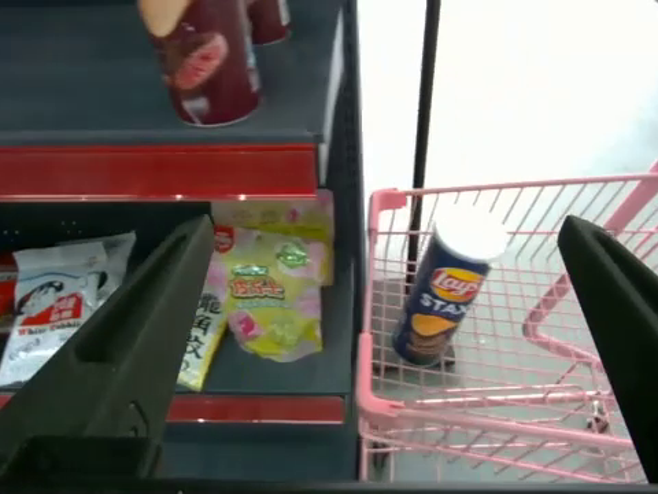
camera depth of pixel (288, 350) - 65.0 cm
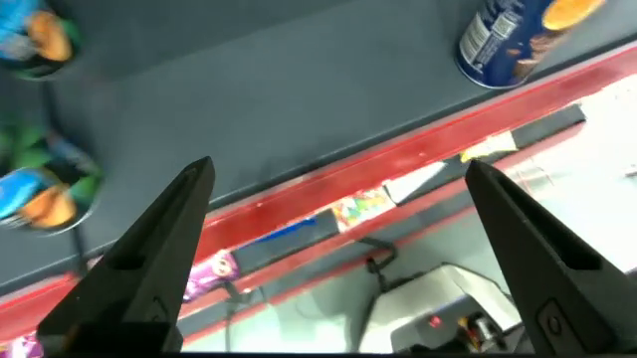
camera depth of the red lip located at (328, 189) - 25.8 cm
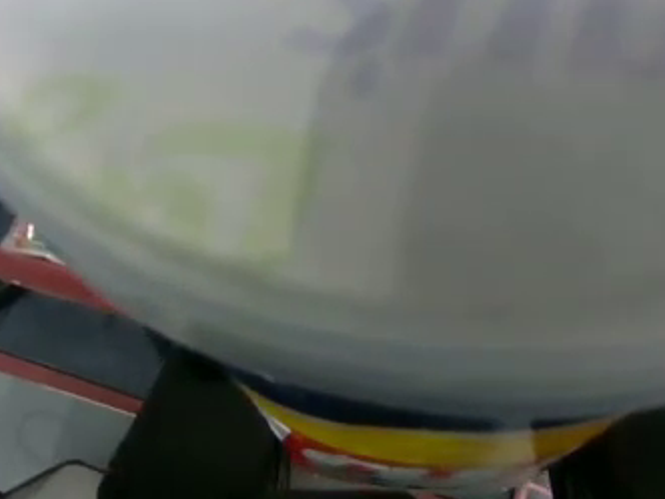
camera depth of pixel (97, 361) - 112.2 cm
